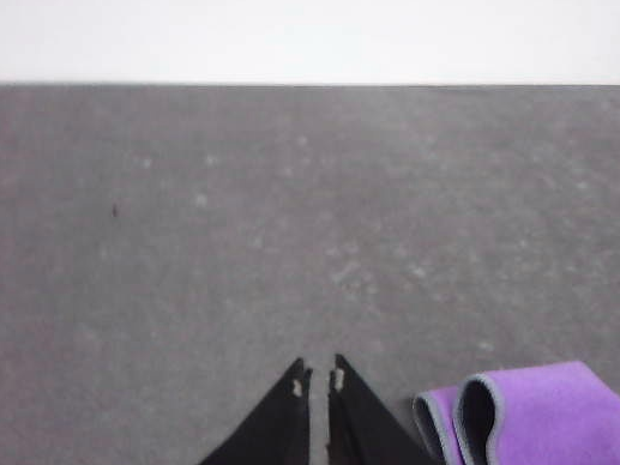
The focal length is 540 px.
Depth estimate for point (351,319), please. No need to be exact.
42 centimeters
How far does point (72,90) lie from the point of view of this shot? No need to be exact.
68 centimeters
Tell me the distance from the viewpoint to point (445,118). No need to be exact.
74 centimeters
Relative to the camera, is point (402,2) farther off than point (80,363)?
Yes
Find which of point (91,402) and point (268,173) lies farther from the camera.
Point (268,173)
